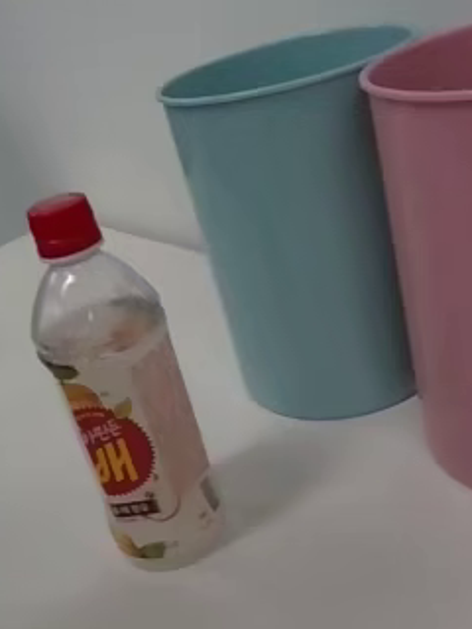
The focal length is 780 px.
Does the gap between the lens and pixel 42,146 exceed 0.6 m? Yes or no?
yes
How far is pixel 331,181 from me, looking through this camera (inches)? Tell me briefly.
The z-distance from the camera to pixel 331,181 is 17.5 in.
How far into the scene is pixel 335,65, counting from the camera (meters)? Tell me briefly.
From where the picture was taken, pixel 335,65 is about 0.549 m away.
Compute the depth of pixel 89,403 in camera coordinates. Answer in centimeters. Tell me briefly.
Looking through the camera, pixel 89,403 is about 38.0 cm away.
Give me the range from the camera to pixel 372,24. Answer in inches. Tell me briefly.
Looking through the camera, pixel 372,24 is about 21.9 in away.
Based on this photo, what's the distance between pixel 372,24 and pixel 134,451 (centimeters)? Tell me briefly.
Straight-line distance, pixel 372,24 to pixel 134,451: 35.0 cm.
